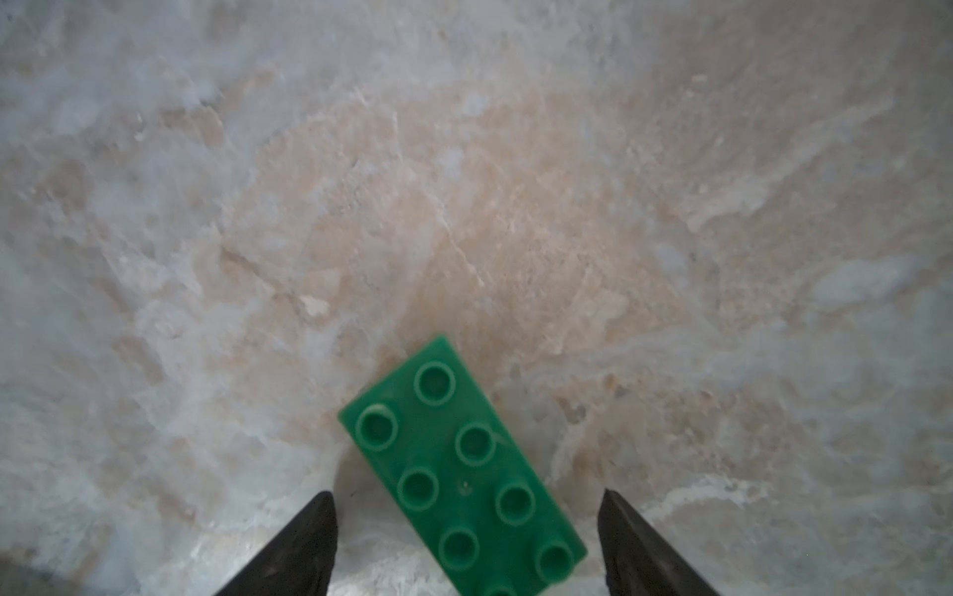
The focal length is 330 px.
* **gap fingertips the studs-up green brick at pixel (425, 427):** 2.9 centimetres
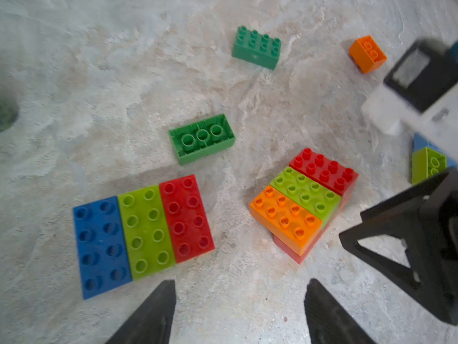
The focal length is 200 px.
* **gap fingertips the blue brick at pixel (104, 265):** 10.8 centimetres
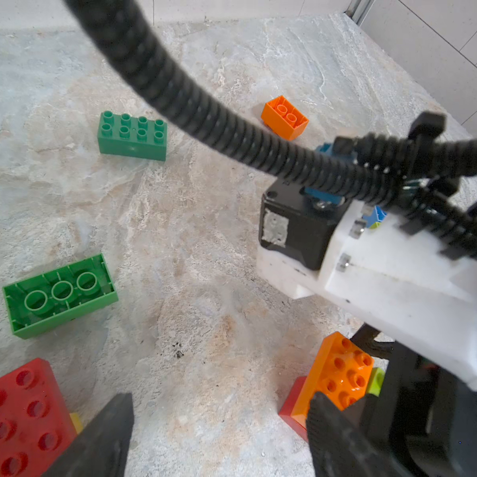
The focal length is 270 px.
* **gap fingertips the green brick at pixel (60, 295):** 14.4 centimetres
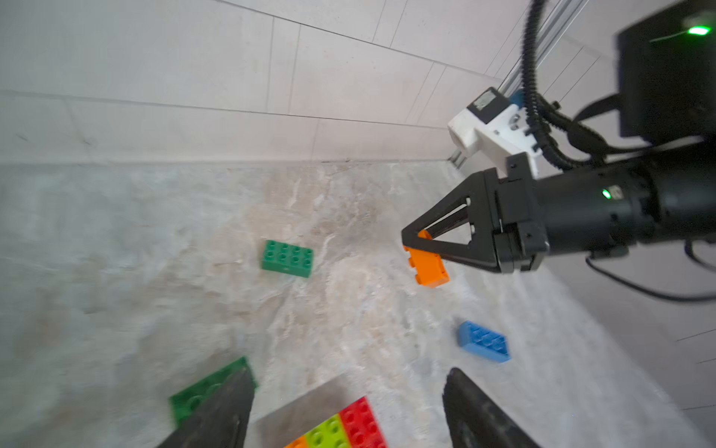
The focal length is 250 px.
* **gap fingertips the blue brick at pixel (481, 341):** 31.8 centimetres
